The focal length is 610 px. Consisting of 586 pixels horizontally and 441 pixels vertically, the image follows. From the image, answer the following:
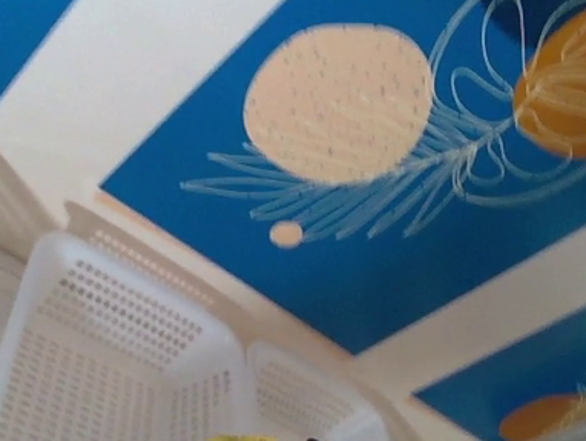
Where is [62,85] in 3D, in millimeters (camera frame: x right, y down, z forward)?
(-207, -122, 528)

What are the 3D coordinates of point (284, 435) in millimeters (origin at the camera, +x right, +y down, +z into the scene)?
(-12, 287, 800)

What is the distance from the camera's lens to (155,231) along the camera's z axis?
648 millimetres

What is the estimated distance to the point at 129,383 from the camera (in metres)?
0.64

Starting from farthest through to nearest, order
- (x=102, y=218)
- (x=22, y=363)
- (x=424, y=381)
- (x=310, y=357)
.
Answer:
1. (x=424, y=381)
2. (x=310, y=357)
3. (x=102, y=218)
4. (x=22, y=363)

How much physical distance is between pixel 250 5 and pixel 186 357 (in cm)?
38.4

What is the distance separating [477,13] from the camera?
52.2 centimetres

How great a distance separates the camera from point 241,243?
2.194ft

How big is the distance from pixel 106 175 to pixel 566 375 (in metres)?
0.68

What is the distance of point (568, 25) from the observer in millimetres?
537

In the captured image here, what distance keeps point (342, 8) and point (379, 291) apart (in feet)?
1.14

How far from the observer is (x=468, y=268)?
717mm

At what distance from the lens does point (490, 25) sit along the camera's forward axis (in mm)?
530

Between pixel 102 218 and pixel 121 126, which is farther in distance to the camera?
pixel 102 218

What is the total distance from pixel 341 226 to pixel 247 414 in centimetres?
22.1

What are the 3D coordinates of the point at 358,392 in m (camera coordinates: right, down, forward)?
(0.087, 0.232, 0.818)

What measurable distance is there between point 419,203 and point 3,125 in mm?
423

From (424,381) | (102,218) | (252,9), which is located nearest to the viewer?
(252,9)

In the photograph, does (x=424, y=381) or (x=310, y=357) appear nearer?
(x=310, y=357)

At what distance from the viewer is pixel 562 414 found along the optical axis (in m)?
0.93

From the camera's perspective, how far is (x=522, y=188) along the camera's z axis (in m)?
0.65

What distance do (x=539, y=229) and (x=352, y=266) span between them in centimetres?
20.5
